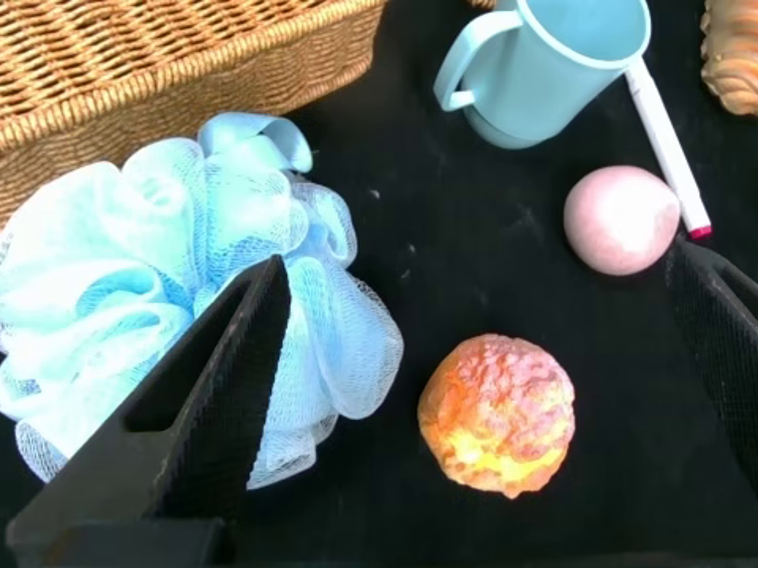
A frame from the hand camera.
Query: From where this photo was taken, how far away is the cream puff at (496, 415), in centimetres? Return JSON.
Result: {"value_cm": 22.3}
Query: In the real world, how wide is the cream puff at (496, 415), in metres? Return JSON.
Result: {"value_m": 0.073}
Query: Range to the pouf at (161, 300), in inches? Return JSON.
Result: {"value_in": 5.8}
